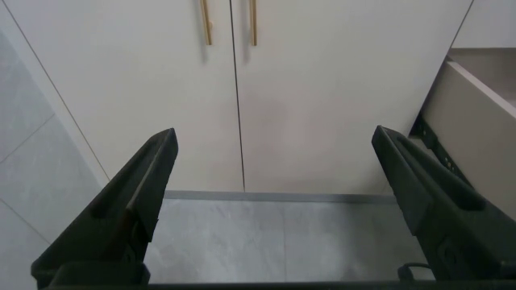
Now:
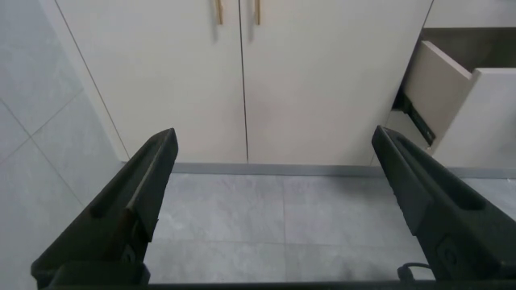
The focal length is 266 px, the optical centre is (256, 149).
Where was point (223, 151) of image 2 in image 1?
[217, 179]
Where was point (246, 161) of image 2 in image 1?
[242, 190]
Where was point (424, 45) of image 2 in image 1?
[450, 66]
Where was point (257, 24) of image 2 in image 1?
[253, 45]
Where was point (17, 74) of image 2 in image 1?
out of view
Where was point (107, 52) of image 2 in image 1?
[78, 74]
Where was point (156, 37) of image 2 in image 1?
[134, 57]
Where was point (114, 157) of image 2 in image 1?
[94, 185]
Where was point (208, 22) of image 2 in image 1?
[195, 41]
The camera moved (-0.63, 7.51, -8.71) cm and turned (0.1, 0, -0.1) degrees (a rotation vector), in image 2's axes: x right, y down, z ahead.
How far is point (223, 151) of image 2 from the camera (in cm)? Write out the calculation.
Match in image 1: (217, 179)
Lens distortion: small
With the camera's turn undone = (217, 179) rotated by (-0.1, 0, 0.1) degrees = (217, 179)
Shift in y = 179 - 151 = 28 px
Pixels from centre = 179 - 149 = 30 px
Depth = (focal length * move down - pixels from centre * move ahead) / shift = (266 * 7.51 - 30 * (-8.71)) / 28 = (1997.66 - (-261.3)) / 28 = 2258.96 / 28 = 80.7 cm
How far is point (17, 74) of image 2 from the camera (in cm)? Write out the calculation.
Match in image 1: out of view, so can't triangulate
Depth by eye: about 49.5 cm
